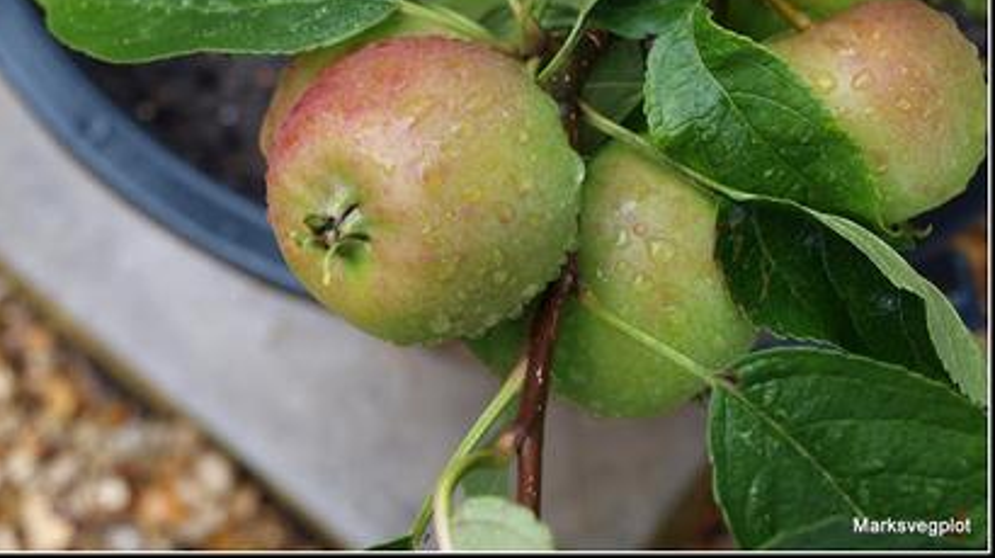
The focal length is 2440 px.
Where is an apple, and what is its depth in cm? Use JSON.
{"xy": [423, 188], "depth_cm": 44.9}
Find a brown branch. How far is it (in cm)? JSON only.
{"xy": [539, 389], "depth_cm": 46.9}
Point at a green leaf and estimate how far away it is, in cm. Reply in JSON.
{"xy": [874, 248], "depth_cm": 44.7}
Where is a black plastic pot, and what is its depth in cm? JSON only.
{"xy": [32, 40], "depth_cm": 77.4}
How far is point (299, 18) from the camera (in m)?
0.50
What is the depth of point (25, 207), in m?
0.99
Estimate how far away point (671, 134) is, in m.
0.47
